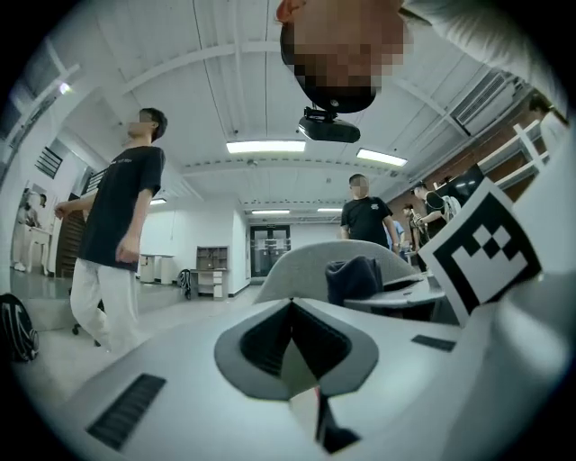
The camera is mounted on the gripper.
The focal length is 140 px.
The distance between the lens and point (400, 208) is 336.1 centimeters.
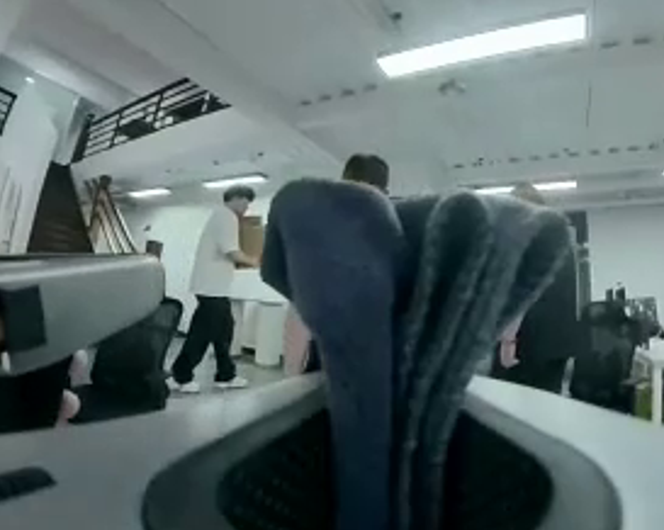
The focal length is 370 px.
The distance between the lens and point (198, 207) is 540.8 centimeters.
